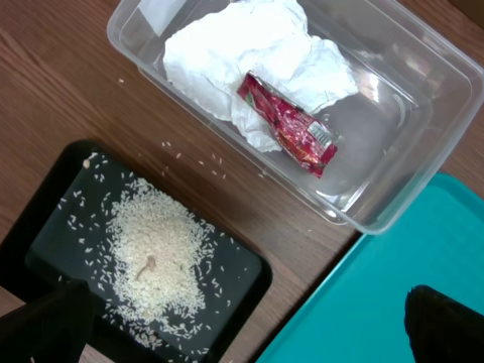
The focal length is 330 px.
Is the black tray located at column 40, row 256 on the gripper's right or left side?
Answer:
From what I can see, left.
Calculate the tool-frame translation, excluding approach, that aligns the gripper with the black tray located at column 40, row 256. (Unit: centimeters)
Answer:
The gripper should go 25.6 cm to the left and 18.0 cm down.
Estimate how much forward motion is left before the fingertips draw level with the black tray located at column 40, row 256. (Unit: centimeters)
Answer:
24.2 cm ahead.
